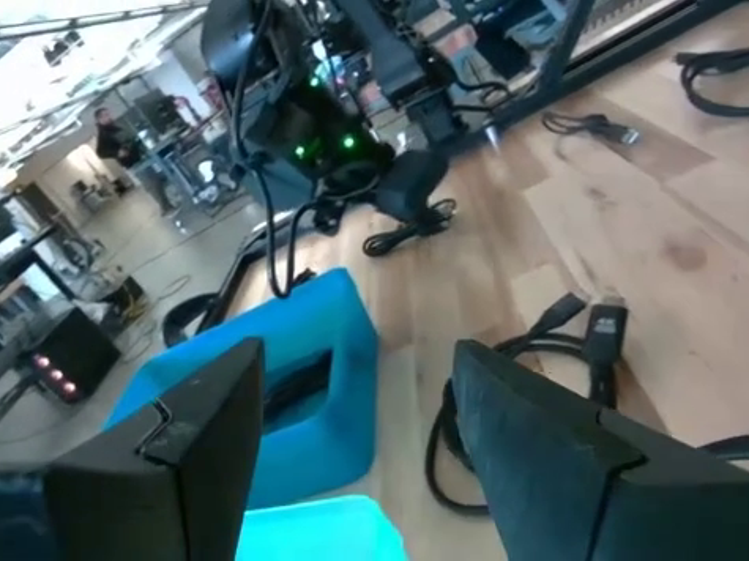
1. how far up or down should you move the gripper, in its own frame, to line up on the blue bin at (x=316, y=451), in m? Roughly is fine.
Go 0.15 m down.
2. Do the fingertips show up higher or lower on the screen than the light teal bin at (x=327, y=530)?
In the image, the fingertips appear higher than the light teal bin at (x=327, y=530).
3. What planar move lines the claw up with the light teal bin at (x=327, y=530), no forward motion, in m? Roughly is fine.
Approximately 0.01 m left and 0.14 m down.
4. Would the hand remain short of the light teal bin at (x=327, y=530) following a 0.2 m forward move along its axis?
no
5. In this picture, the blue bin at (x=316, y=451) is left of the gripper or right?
The blue bin at (x=316, y=451)? left.
